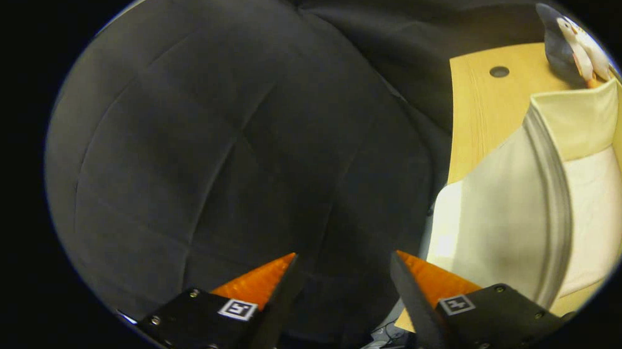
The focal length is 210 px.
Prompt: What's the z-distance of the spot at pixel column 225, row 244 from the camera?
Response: 515 millimetres.

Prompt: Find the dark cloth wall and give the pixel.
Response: column 238, row 149

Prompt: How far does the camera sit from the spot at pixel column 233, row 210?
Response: 534 millimetres.

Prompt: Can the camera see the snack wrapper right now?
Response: No.

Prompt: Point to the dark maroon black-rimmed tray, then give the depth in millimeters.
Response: No dark maroon black-rimmed tray in this image.

